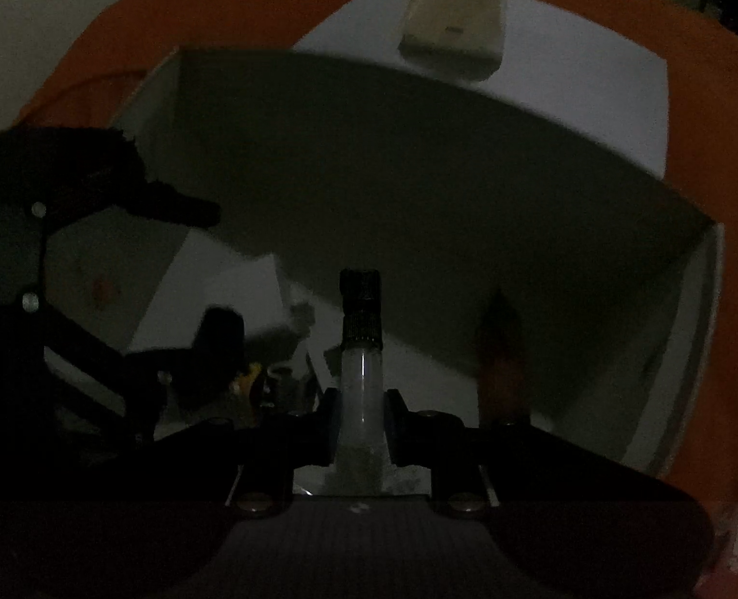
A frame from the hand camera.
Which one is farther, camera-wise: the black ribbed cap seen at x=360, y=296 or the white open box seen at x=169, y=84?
The white open box is deeper.

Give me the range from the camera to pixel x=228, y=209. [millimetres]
The camera is 303 mm from pixel x=228, y=209.

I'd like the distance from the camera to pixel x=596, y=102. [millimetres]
The camera is 219 mm from pixel x=596, y=102.

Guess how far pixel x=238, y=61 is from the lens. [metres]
0.187 m or so.

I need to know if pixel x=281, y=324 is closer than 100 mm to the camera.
No

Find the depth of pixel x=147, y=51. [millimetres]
443 mm, roughly.

